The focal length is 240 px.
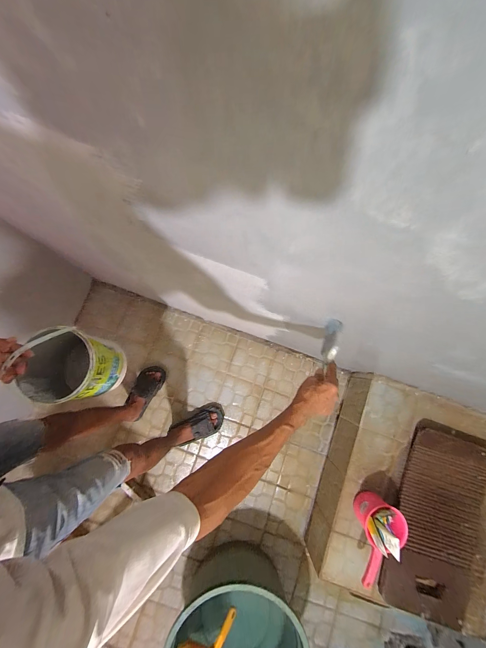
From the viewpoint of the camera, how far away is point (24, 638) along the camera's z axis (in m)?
0.141

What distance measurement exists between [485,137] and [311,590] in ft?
5.257

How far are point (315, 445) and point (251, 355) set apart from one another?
52.3 cm

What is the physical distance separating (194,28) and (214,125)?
0.194 ft

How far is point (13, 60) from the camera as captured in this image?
205 mm

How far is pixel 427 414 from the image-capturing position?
0.979 metres

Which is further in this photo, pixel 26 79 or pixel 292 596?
pixel 292 596

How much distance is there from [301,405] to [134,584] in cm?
32.0

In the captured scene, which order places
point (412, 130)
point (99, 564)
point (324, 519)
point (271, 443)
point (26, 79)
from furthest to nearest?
point (324, 519) > point (271, 443) > point (26, 79) > point (99, 564) > point (412, 130)

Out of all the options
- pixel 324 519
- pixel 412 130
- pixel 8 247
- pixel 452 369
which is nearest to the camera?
pixel 412 130

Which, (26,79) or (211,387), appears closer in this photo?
(26,79)

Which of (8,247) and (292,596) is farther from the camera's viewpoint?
(292,596)

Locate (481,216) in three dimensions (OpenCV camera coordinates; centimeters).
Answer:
(19.4, -8.7, 19.2)

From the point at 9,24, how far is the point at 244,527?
1423 mm

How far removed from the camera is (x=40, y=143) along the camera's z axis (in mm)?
304

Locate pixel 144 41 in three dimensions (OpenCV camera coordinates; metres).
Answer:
(-0.064, -0.183, 0.154)

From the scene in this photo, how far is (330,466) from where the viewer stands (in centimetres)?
109.6

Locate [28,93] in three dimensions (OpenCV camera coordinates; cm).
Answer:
(-21.3, -22.8, 23.4)

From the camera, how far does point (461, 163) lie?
0.162 m

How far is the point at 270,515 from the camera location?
41.36 inches

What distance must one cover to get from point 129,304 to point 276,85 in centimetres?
125.2

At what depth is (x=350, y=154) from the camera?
17.9cm

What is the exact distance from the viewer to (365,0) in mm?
111
